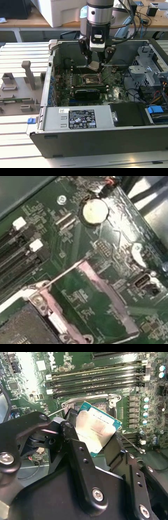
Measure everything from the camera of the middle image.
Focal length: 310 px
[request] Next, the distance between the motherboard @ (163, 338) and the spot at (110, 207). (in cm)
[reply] around 11.6 cm
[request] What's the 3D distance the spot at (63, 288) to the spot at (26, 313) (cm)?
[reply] around 3.6 cm
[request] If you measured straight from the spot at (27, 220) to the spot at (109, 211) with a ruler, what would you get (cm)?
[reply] around 6.6 cm
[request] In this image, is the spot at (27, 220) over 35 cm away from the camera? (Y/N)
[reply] N
